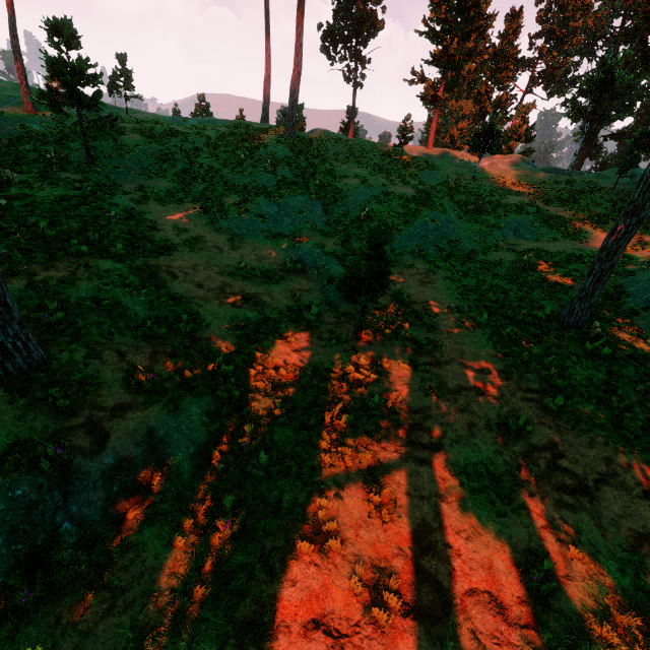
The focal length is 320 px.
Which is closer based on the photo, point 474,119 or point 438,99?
point 438,99

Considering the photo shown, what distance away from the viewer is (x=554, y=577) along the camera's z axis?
534 centimetres

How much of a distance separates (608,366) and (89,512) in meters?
13.4

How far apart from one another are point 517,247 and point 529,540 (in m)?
15.9

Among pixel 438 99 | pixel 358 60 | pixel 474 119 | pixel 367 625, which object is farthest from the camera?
pixel 474 119

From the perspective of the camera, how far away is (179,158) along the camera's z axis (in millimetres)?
22234

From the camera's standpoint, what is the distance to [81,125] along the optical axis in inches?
680

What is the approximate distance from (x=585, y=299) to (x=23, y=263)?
17.5 m

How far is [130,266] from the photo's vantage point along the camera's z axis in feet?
35.3

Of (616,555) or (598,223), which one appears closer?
(616,555)

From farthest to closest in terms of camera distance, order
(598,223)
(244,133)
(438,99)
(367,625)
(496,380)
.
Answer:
(438,99), (244,133), (598,223), (496,380), (367,625)

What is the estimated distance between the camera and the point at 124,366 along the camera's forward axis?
7.26m

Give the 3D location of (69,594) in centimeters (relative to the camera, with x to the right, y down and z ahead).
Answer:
(-344, 363, 438)

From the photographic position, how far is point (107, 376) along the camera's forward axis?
6.87 m

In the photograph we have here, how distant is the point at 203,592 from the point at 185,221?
14879mm

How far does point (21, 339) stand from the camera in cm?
603

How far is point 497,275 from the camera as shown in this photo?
48.1 feet

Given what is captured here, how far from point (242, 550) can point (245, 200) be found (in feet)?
54.9

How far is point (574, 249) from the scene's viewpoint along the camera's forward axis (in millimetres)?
17328

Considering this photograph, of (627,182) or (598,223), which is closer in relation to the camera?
(598,223)

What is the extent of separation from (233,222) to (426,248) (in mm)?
10109

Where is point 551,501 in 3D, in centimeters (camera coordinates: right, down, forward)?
(453, 352, 649)

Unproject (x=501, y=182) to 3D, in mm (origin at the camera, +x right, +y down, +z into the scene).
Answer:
(16884, -13673, 31141)
